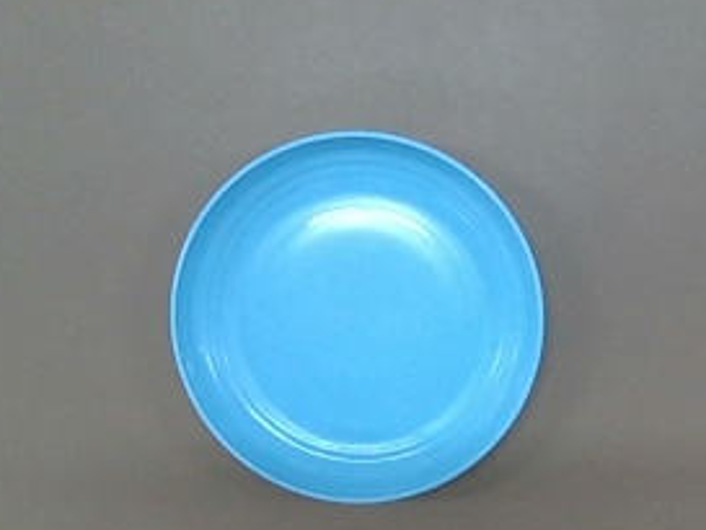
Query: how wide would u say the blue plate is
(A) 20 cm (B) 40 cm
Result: (A) 20 cm
